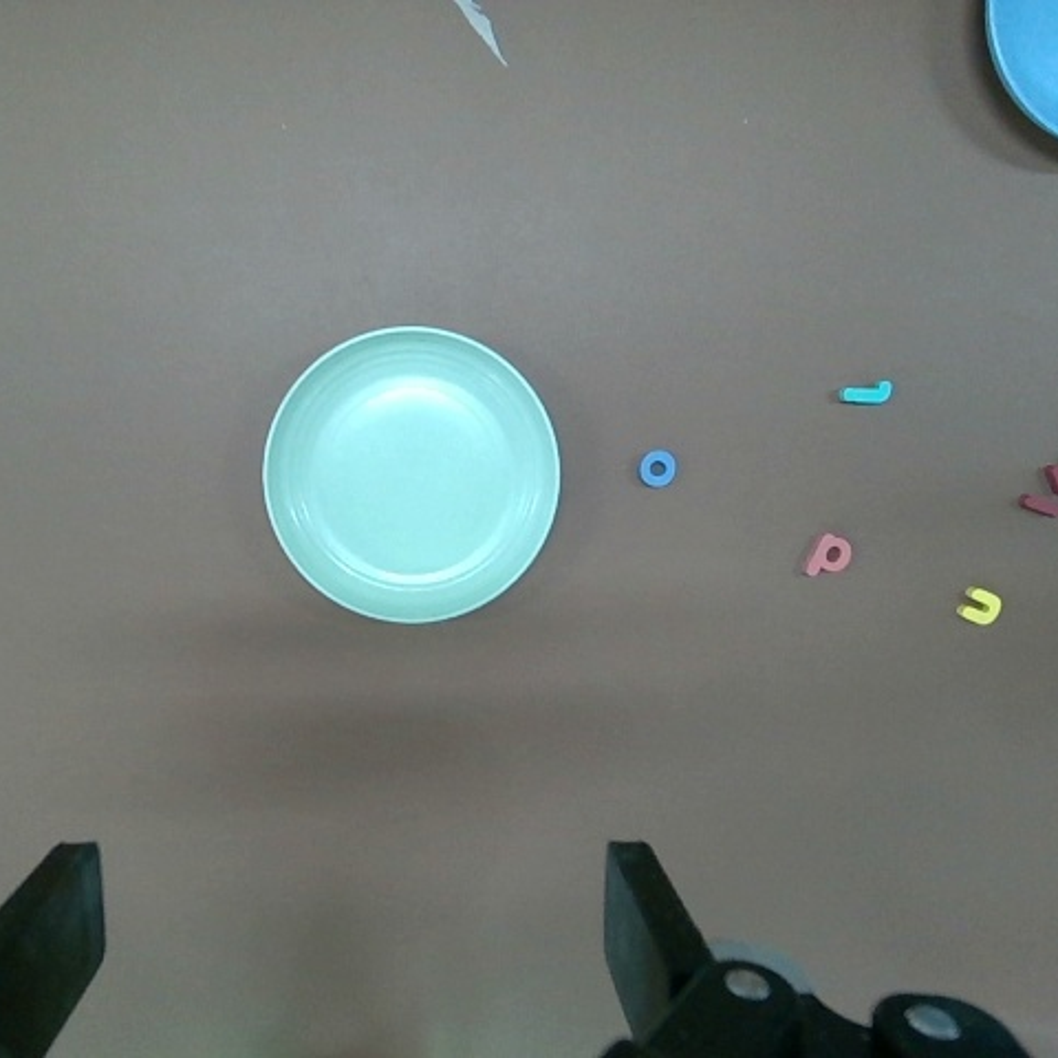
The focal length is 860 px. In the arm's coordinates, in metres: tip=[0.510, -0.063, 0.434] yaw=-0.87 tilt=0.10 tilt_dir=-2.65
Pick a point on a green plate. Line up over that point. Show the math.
Green plate: at (411, 474)
Going straight down, the gripper lands at: (408, 513)
Gap right in the image ≈ 0.003 m
Gap up in the image ≈ 0.026 m
Image right, in the arm's axes = (cos(yaw), sin(yaw)) = (cos(-0.87), sin(-0.87)) = (0.645, -0.764)
Image up, in the arm's axes = (-sin(yaw), cos(yaw)) = (0.764, 0.645)
Move = gap right * image right + gap up * image up = 0.003 * (0.645, -0.764) + 0.026 * (0.764, 0.645) = (0.022, 0.014) m
Goal = tip + move = (0.510, -0.063) + (0.022, 0.014) = (0.532, -0.049) m
Length of the move = sqrt(0.022^2 + 0.014^2) = 0.026 m
Lined up to begin with (within 0.02 m)? 0.026 >= 0.02, so no
